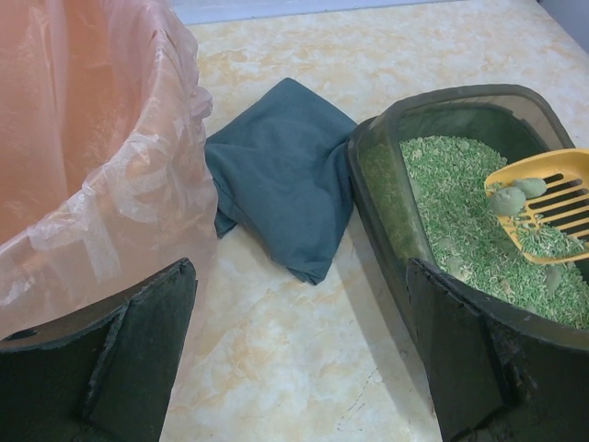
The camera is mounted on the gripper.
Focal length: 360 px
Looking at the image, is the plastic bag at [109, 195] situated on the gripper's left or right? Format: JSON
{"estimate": "left"}

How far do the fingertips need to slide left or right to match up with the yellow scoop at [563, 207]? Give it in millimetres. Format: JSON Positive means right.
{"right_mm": 247}

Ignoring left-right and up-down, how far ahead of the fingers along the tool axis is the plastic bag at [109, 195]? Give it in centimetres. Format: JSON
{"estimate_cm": 1.2}

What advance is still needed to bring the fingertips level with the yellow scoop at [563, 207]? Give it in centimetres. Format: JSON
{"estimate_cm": 14.7}

